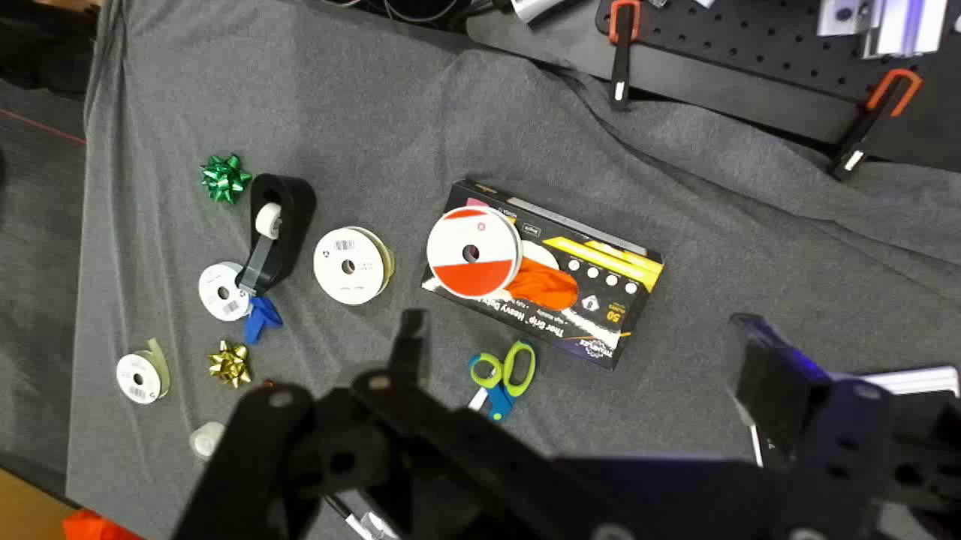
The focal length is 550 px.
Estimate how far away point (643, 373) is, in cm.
66.4
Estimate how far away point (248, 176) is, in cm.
77.6
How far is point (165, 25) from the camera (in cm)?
76.7
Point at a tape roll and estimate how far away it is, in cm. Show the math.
Location: (475, 256)
Edge pixels: (428, 259), (520, 244)
Apparent size = sqrt((520 - 428)^2 + (259 - 244)^2) = 93 px
Physical size ≈ 10.6 cm
Distance from the camera = focal length * physical size / apparent size = 550 * 10.6 / 93 = 62.7 cm
